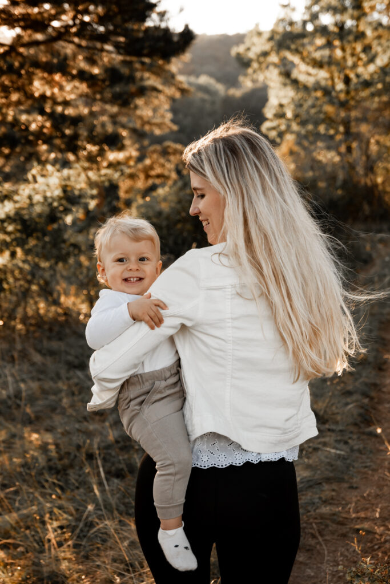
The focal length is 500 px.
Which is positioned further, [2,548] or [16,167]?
[16,167]

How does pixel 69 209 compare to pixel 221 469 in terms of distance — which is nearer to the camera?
pixel 221 469

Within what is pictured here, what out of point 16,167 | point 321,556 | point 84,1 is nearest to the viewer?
point 321,556

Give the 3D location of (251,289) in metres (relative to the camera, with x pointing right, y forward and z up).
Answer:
(0.16, 1.39, 0.01)

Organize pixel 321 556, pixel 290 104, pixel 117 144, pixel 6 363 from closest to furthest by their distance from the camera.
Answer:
1. pixel 321 556
2. pixel 6 363
3. pixel 117 144
4. pixel 290 104

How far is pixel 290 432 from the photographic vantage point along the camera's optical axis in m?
1.50

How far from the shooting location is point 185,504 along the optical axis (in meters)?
1.50

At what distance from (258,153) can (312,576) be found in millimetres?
2333

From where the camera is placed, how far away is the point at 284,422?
57.9 inches

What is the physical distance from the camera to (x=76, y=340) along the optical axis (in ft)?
20.3

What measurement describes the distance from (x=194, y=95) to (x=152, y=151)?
18.3 metres

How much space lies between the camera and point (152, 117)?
564 inches

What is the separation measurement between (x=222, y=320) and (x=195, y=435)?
1.15ft

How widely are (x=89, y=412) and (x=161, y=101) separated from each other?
928 cm

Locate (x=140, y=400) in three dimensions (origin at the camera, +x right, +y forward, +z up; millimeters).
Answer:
(-164, 1523, -328)

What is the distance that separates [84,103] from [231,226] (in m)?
9.18

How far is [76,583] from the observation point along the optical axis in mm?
2588

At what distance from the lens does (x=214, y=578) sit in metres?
2.61

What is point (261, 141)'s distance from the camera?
1547 millimetres

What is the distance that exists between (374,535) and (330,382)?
2.14m

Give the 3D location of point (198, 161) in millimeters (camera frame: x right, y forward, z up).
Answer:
(10, 1510, 392)

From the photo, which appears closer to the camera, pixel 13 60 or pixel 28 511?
pixel 28 511

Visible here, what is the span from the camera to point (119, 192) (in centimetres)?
1199
